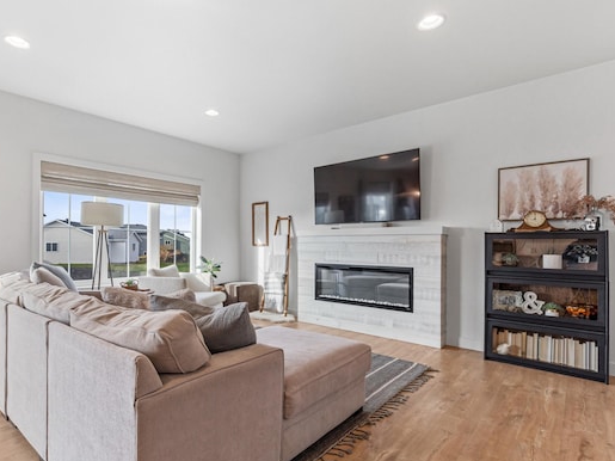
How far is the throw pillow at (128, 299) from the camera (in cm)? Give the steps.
Edges: (101, 293), (149, 301)
Real size ≈ 26.8 cm
Apparent size = √((149 - 101)² + (301 - 293)²) = 49 px
Focal length ≈ 360 px
Distance = focal length × real size / apparent size = 360 × 26.8 / 49 = 196.9 cm
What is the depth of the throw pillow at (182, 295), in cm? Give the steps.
Edges: (165, 295), (195, 301)
Real size ≈ 16.5 cm
Apparent size = √((195 - 165)² + (301 - 295)²) = 31 px
Distance = focal length × real size / apparent size = 360 × 16.5 / 31 = 191.6 cm
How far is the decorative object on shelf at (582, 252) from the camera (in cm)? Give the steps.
Edges: (562, 253), (598, 254)
Real size ≈ 31.3 cm
Apparent size = √((598 - 562)² + (254 - 253)²) = 36 px
Distance = focal length × real size / apparent size = 360 × 31.3 / 36 = 313.0 cm
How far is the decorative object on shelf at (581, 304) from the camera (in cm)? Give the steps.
Edges: (564, 306), (598, 306)
Real size ≈ 29.1 cm
Apparent size = 598 - 564 = 34 px
Distance = focal length × real size / apparent size = 360 × 29.1 / 34 = 308.1 cm
